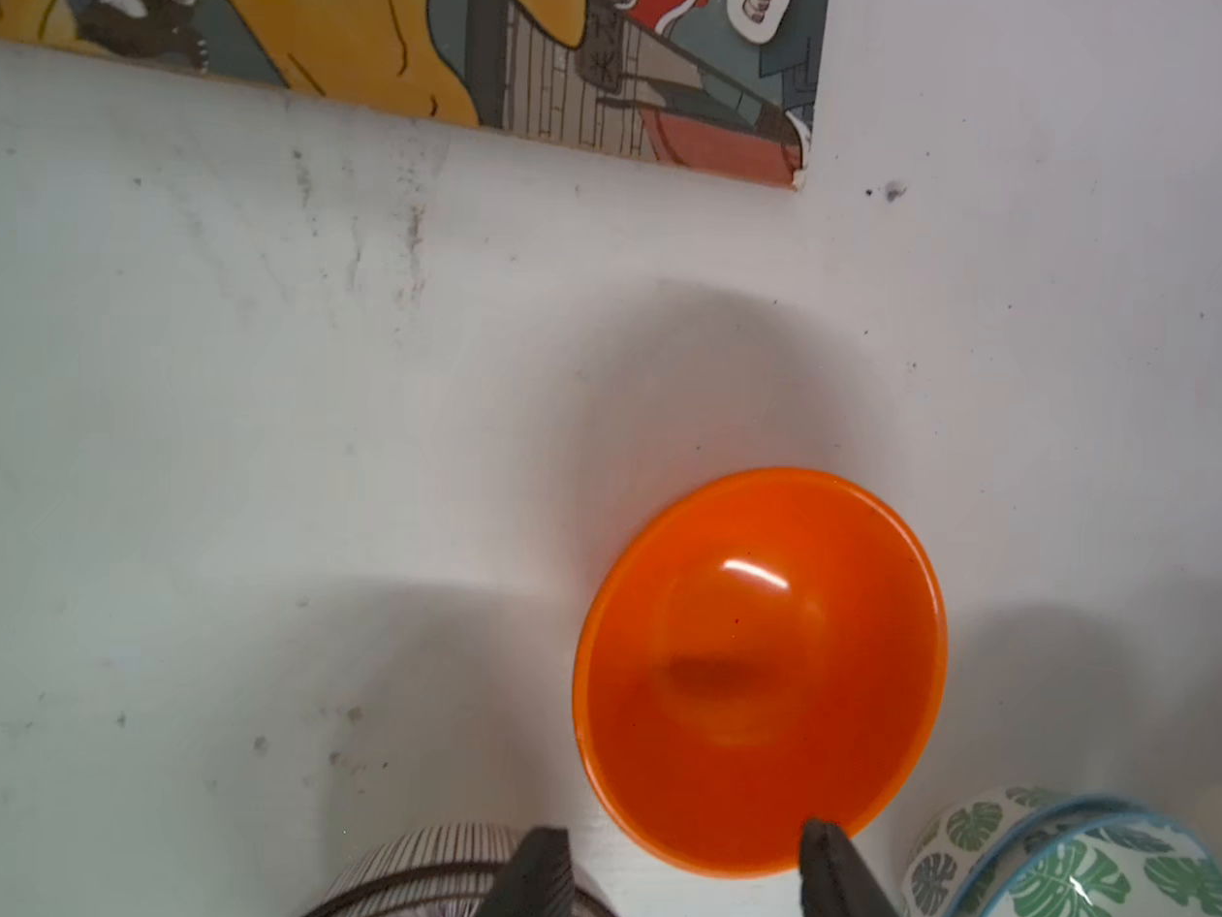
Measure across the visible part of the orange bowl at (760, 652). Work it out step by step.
Real size ≈ 11.0 cm
Edge pixels: (655, 854), (864, 490)
Size in pixels = √((864 − 655)² + (854 − 490)²) = 420 px
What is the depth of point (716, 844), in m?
0.190
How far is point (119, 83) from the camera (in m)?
0.169
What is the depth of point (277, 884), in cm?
20.9
